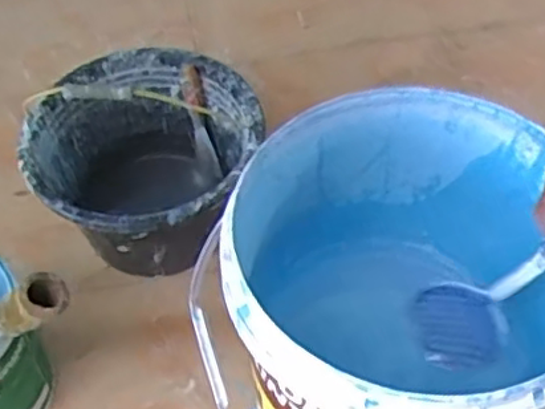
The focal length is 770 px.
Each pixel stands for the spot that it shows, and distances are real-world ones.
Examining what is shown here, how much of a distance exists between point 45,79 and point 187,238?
1.735 ft

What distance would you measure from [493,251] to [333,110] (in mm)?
239

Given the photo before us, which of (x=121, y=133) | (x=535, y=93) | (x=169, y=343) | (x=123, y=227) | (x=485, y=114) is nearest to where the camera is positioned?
(x=485, y=114)

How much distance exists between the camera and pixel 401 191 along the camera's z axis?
81.4 cm

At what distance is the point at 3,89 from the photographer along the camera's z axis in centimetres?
133.2

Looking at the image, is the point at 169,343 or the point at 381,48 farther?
the point at 381,48

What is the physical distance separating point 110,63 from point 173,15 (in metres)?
0.33

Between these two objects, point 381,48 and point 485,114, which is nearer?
point 485,114

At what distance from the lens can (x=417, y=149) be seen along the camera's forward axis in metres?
0.77

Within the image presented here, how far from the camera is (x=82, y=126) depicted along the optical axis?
103.3 cm

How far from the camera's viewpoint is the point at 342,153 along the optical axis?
30.34 inches

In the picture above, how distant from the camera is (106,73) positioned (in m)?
1.03

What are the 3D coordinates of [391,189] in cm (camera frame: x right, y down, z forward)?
(12.3, -1.6, 81.3)

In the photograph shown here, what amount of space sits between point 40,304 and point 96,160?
537mm

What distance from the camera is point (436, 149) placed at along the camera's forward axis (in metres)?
0.76

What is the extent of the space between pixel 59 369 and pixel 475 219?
1.731ft

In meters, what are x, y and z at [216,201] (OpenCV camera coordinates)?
(-0.064, -0.004, 0.876)

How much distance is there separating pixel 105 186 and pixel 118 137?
71 millimetres

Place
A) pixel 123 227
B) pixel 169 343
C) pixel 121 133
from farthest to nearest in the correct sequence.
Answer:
pixel 121 133, pixel 169 343, pixel 123 227

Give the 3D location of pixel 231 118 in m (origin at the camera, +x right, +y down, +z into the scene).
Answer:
(-0.055, -0.113, 1.022)

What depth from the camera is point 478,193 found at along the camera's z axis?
2.533 feet

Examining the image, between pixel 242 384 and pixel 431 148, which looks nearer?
pixel 431 148

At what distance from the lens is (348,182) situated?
0.80 metres
